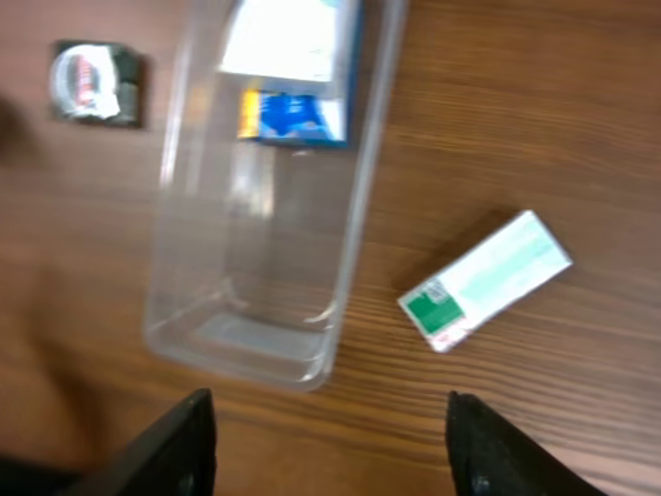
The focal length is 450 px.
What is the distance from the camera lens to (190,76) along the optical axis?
1.271ft

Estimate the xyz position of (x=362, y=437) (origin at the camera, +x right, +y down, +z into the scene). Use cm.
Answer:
(2.8, 16.4, 38.7)

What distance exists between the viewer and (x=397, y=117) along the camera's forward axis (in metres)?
0.360

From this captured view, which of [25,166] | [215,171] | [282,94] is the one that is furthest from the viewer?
[25,166]

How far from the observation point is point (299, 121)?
1.113ft

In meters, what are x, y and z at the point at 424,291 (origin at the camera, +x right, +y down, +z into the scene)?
(0.072, 0.033, 0.339)

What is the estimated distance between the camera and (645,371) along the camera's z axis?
343 millimetres

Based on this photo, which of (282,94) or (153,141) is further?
(153,141)

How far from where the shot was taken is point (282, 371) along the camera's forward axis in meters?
0.391

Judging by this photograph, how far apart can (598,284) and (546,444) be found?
0.138 metres

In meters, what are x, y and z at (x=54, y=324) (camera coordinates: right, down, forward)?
(-0.262, 0.073, 0.429)

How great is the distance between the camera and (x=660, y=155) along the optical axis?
32.9cm

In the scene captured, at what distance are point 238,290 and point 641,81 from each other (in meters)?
0.361

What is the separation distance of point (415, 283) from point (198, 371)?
210mm

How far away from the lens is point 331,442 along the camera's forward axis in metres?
0.392

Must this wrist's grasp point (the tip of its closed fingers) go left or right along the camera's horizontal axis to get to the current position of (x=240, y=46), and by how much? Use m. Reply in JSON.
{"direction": "left", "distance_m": 0.064}

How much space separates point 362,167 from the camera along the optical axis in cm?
35.9

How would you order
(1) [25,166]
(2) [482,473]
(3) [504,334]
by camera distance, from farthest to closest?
(1) [25,166] → (3) [504,334] → (2) [482,473]

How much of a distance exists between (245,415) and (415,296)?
0.191 meters

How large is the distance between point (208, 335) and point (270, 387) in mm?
72

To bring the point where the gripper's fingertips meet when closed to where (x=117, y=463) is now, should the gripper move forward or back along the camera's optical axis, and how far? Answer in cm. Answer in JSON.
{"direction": "back", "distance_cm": 3.4}

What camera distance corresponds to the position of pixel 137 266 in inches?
16.14

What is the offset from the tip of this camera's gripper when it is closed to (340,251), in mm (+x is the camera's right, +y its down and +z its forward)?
(6, -32, 281)

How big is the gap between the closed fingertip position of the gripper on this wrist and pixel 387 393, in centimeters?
30.3

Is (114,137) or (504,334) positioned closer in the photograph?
(504,334)

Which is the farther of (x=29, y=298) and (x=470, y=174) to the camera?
(x=29, y=298)

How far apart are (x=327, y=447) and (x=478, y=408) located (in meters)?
0.347
